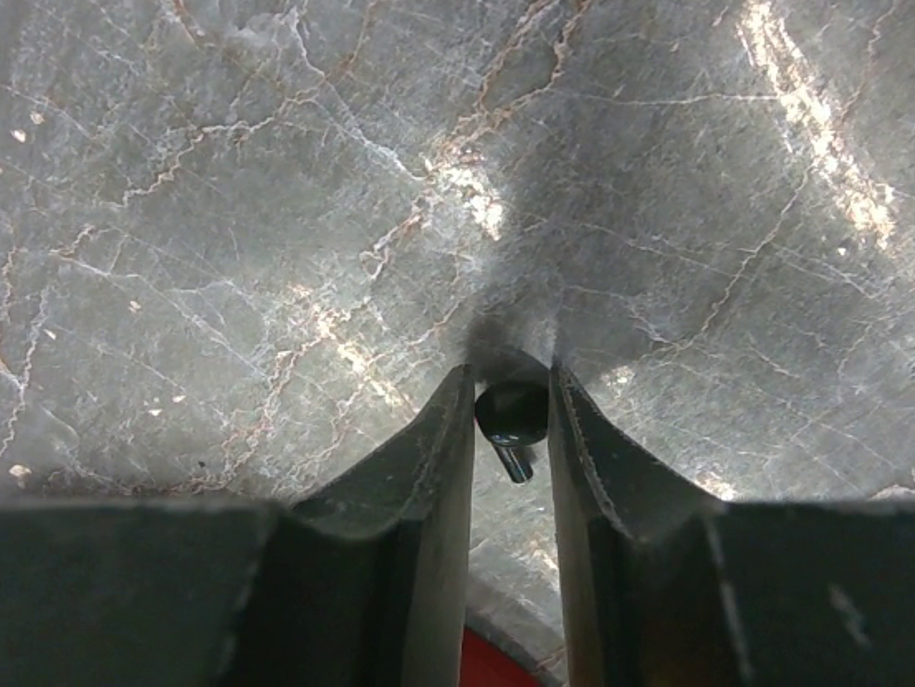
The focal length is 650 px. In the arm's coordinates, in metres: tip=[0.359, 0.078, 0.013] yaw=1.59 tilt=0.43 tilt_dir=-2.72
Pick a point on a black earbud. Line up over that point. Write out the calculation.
Black earbud: at (512, 406)
Going straight down, the gripper lands at: (514, 377)
Gap right in the image ≈ 0.000 m
Gap up in the image ≈ -0.006 m
Image right, in the arm's axes = (cos(yaw), sin(yaw)) = (cos(1.59), sin(1.59)) = (-0.019, 1.000)
Image up, in the arm's axes = (-sin(yaw), cos(yaw)) = (-1.000, -0.019)
Move = gap right * image right + gap up * image up = 0.000 * (-0.019, 1.000) + (-0.006) * (-1.000, -0.019) = (0.006, 0.000) m
New position = tip + move = (0.359, 0.078) + (0.006, 0.000) = (0.365, 0.078) m
Distance to move = sqrt(0.006^2 + 0.000^2) = 0.006 m
Already lined up (within 0.02 m)? 0.006 < 0.02, so yes
